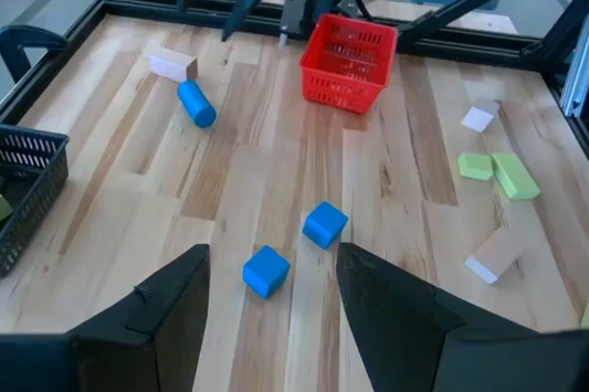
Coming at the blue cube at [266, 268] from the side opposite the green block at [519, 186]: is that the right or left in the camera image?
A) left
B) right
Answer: A
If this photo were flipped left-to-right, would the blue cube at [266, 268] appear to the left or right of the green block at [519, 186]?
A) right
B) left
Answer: A
